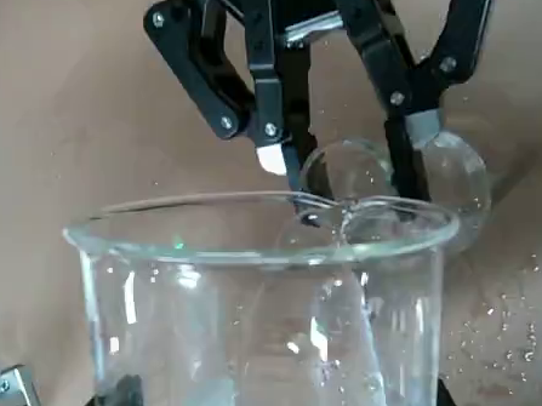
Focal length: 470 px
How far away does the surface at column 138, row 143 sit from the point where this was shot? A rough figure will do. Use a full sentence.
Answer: The surface at column 138, row 143 is at a depth of 41 cm.
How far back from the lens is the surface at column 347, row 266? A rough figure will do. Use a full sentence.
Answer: From the lens, the surface at column 347, row 266 is about 19 cm away.
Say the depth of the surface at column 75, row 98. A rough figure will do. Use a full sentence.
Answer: Relative to the camera, the surface at column 75, row 98 sits at a depth of 44 cm.
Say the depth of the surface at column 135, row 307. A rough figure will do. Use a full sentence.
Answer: In camera coordinates, the surface at column 135, row 307 has a depth of 16 cm.
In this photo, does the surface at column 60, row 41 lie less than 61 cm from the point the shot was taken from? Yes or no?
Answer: Yes.
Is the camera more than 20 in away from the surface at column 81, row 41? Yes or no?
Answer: No.
